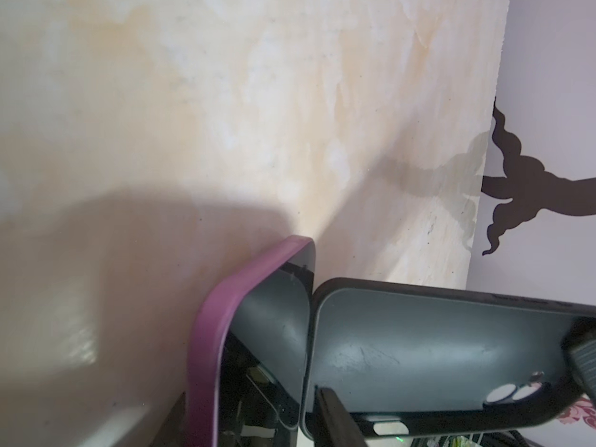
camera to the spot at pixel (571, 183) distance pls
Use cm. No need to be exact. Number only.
53
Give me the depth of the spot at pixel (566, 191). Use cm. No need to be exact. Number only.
54
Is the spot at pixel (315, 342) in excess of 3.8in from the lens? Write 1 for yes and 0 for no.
1
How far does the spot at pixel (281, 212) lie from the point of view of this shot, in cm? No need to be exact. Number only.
12
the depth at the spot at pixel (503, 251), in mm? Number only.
614
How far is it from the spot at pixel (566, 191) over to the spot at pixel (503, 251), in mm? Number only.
124
